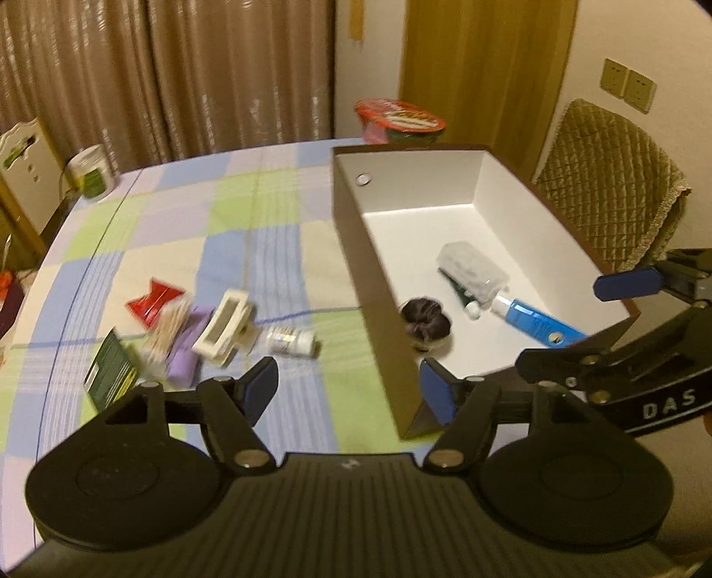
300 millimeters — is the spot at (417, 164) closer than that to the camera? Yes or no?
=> No
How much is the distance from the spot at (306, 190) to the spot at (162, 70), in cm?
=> 117.6 centimeters
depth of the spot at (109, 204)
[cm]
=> 52.1 centimeters
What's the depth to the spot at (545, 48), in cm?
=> 59.3 centimeters
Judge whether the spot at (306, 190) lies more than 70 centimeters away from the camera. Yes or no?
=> No
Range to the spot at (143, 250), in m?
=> 0.437 meters
